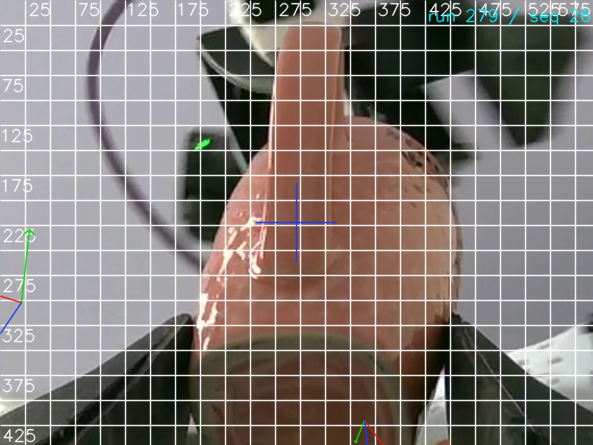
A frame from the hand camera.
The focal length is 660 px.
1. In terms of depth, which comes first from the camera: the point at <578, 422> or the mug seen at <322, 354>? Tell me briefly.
Should be the point at <578, 422>.
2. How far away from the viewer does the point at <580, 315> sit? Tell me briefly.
About 84.0 cm.
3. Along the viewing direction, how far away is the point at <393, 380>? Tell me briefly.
Roughly 11.8 cm from the viewpoint.
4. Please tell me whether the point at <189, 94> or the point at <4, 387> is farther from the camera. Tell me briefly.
I think the point at <4, 387>.
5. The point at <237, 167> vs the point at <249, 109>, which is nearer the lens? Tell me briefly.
Closer: the point at <249, 109>
